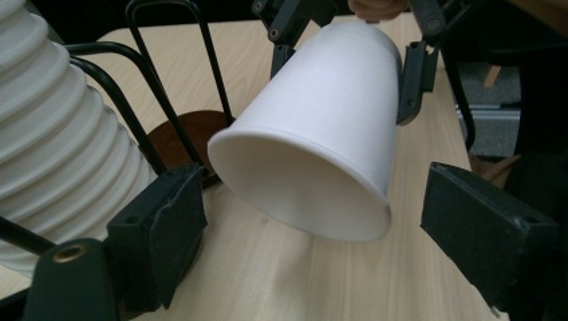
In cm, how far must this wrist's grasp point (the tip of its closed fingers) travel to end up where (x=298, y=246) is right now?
10.4

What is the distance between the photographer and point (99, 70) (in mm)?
148

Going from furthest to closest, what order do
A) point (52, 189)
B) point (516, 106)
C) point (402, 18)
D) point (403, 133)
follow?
point (516, 106) > point (402, 18) > point (403, 133) > point (52, 189)

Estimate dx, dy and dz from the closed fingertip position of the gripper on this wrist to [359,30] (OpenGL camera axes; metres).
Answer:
(0.030, 0.076, -0.038)

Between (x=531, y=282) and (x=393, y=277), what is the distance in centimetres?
12.8

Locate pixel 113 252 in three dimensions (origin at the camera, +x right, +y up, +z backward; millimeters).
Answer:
(-37, -20, -62)

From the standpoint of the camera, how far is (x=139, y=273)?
0.209ft

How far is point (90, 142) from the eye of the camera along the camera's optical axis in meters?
0.133

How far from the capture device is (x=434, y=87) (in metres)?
0.306

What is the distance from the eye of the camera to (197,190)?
0.092m

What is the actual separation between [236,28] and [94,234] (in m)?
0.449

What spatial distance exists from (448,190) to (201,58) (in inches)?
16.96

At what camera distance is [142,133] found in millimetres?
171

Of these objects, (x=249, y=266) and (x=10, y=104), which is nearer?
(x=10, y=104)

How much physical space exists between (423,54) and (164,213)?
130 millimetres

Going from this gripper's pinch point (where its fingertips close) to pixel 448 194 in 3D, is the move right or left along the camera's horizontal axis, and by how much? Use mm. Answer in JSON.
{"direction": "right", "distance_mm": 37}

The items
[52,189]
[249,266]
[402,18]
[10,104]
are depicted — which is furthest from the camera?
[402,18]

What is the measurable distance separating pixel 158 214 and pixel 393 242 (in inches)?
6.68

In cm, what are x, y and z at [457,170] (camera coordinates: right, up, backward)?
(5.1, -0.3, -8.4)

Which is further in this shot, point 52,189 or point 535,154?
point 535,154

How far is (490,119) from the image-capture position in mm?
1039

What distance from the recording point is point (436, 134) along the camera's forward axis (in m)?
0.260

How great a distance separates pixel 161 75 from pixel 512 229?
1.447 ft

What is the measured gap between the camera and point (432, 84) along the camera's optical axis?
0.142 m

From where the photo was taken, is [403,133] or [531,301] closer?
[531,301]

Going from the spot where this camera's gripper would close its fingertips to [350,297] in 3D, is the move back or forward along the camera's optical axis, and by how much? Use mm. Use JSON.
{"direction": "forward", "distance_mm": 62}

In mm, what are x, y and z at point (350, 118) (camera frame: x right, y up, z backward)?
(25, 16, -111)
